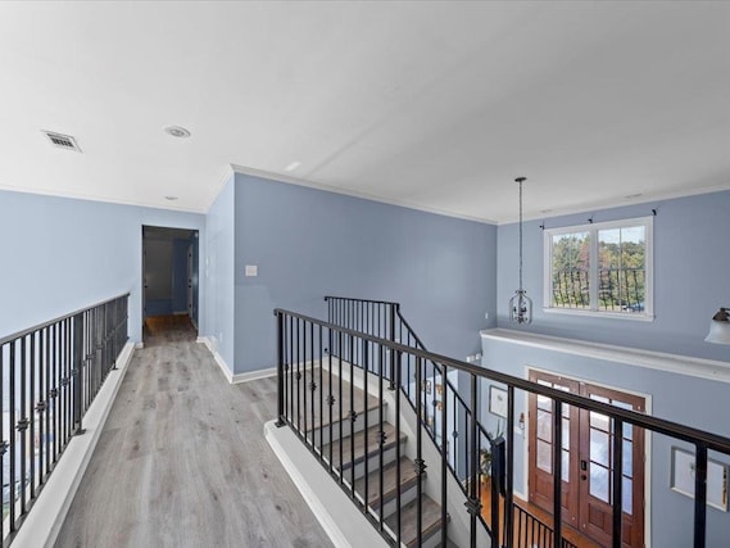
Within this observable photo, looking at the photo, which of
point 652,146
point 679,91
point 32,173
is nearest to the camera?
point 679,91

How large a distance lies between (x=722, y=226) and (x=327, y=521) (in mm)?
6171

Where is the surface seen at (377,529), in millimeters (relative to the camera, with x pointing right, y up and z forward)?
(62, -1264, 1635)

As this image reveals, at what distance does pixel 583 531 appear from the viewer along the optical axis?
532 cm

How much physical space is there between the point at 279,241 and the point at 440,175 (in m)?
2.25

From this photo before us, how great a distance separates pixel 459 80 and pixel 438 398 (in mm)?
6659

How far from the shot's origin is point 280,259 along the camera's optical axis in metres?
4.20

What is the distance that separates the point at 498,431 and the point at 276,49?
291 inches

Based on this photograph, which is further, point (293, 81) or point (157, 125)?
point (157, 125)

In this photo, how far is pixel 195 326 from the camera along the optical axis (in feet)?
24.0

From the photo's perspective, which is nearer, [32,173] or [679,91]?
[679,91]

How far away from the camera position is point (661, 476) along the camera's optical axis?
4636 mm

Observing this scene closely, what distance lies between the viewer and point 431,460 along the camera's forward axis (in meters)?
3.10

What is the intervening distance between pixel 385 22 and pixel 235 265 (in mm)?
2928

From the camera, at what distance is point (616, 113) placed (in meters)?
2.69

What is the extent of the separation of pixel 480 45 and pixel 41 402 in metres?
3.16

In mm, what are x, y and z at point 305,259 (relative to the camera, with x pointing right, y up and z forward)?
(-799, 192, 4428)

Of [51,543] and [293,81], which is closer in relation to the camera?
[51,543]

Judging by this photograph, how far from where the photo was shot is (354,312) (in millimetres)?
4784

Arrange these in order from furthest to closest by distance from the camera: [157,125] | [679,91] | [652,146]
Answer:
[652,146] → [157,125] → [679,91]

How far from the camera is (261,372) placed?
395cm

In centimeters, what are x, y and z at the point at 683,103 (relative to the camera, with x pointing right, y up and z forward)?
(241, 130, 252)

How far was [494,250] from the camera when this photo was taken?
756cm
